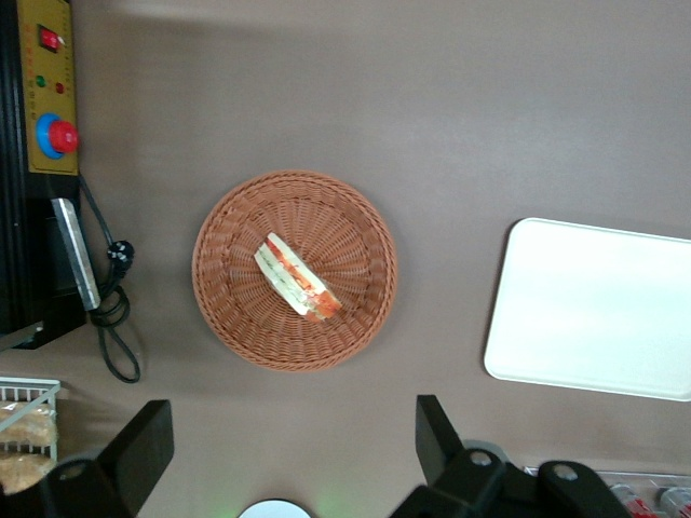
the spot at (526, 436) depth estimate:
0.71 m.
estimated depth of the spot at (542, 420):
0.70 m.
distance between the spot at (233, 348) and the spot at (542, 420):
0.52 m.
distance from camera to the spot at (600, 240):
0.65 m.
